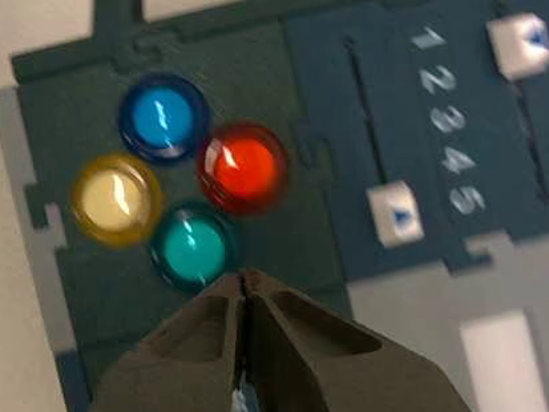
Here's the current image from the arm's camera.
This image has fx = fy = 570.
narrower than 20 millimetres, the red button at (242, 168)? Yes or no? No
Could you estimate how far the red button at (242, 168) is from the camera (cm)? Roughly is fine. 20 centimetres
